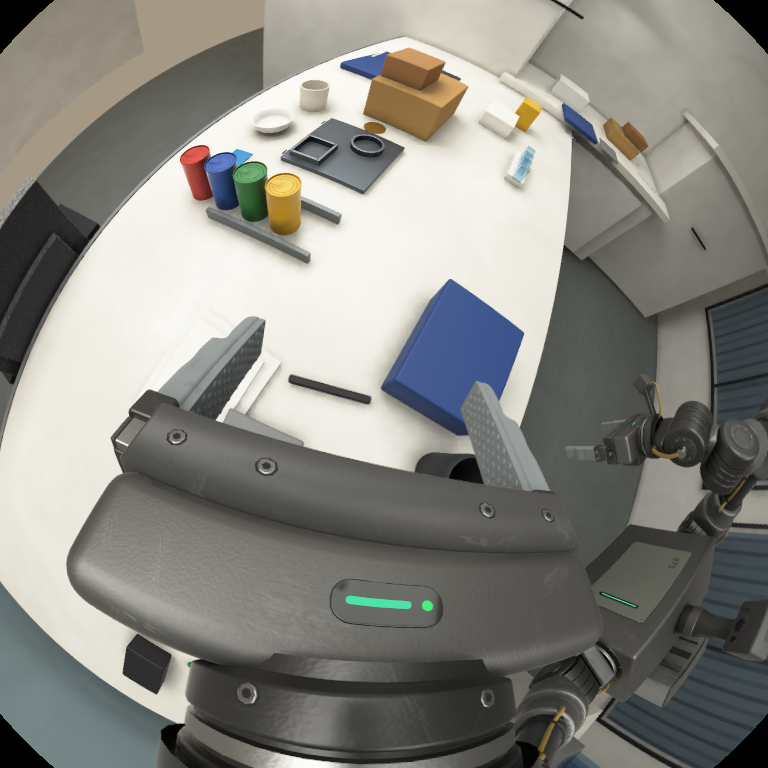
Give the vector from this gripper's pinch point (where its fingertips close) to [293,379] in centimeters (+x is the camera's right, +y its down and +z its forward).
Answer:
(-14.7, 0.1, 35.3)

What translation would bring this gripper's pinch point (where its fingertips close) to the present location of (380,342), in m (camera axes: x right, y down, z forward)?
(0.001, -0.069, 0.415)

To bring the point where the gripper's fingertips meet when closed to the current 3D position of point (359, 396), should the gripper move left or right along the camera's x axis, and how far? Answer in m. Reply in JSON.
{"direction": "left", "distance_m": 0.035}

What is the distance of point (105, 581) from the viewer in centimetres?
2.4

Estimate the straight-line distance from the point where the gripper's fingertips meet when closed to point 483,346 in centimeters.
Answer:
39.8

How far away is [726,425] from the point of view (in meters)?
0.213

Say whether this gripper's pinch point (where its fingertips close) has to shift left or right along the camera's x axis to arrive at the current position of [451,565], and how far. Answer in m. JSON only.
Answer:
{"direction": "right", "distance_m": 0.020}

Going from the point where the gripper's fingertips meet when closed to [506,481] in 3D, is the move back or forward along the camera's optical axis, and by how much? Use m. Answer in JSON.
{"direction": "back", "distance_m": 0.046}

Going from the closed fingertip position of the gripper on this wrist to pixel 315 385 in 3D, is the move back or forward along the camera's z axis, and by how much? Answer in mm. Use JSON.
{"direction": "forward", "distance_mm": 361}

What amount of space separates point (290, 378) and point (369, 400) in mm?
142

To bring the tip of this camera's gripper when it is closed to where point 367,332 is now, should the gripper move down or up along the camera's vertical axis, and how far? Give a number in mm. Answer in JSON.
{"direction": "up", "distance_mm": 87}

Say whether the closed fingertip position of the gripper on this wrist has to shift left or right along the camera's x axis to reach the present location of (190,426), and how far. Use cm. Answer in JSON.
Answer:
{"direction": "left", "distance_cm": 3.5}

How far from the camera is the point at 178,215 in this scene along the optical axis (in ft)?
1.661

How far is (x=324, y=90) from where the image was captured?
0.569 metres

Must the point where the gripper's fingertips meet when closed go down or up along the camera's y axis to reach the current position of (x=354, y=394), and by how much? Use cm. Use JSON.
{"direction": "down", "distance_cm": 2.7}

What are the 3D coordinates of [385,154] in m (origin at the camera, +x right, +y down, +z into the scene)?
(0.004, -0.599, 0.641)

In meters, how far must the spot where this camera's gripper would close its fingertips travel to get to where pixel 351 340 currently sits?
0.412

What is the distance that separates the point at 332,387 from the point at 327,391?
0.011 m

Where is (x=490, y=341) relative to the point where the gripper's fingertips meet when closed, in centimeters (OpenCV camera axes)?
(19.4, -6.6, 35.7)
